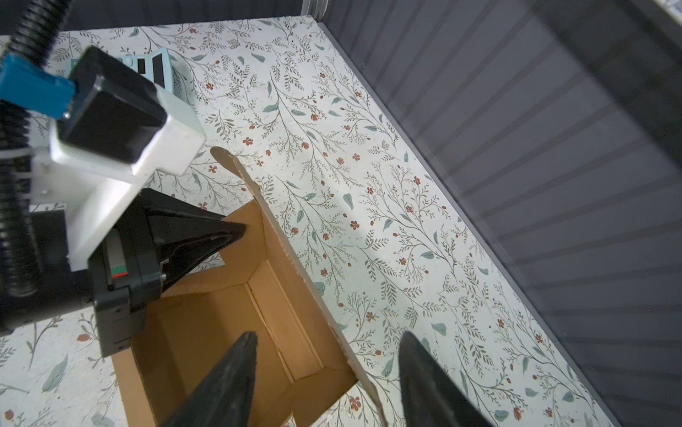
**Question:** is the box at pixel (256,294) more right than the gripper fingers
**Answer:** No.

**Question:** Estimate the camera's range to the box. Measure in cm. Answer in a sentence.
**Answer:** The camera depth at the box is 31.2cm.

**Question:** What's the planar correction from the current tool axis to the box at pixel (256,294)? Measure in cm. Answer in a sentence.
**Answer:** Shift 9.8cm to the left and 14.3cm down.

